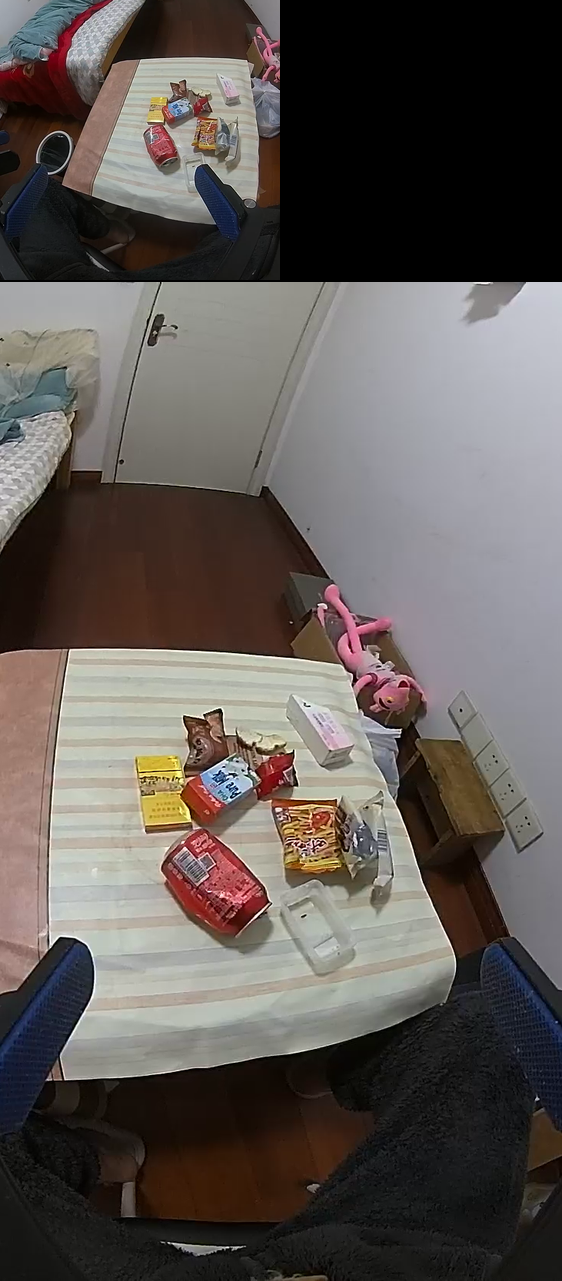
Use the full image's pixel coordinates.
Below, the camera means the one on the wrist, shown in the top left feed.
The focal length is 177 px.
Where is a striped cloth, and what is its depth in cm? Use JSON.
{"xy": [151, 186], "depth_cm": 44.6}
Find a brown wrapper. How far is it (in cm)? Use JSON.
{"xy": [179, 87], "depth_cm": 56.2}
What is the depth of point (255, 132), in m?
0.41
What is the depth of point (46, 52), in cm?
96.1
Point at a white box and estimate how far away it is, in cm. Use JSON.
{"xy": [227, 88], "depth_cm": 48.2}
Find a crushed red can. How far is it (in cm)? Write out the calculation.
Position in the image: (161, 146)
Opposite edges: (148, 152), (172, 139)
Size in pixels = √((172 − 148)² + (152 − 139)²) = 27 px
Real size ≈ 7.4 cm
Distance = focal length × real size ÷ size in pixels = 177 × 7.4 ÷ 27 = 48.5 cm
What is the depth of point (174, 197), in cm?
40.7
